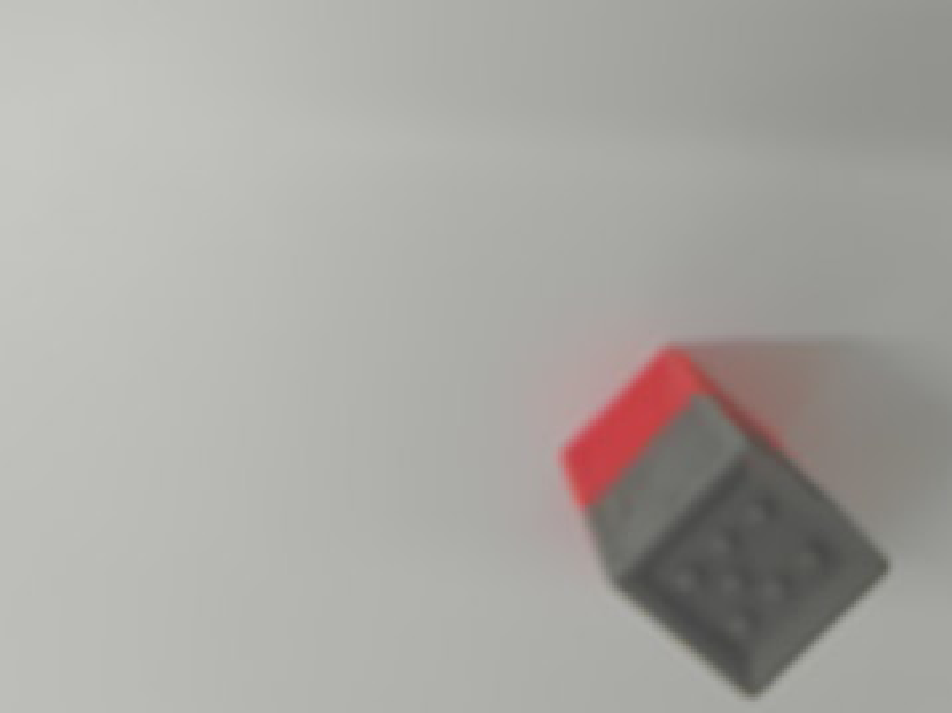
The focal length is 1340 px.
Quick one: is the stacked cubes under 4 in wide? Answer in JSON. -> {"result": true}
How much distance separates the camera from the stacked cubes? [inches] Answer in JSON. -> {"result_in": 14.3}
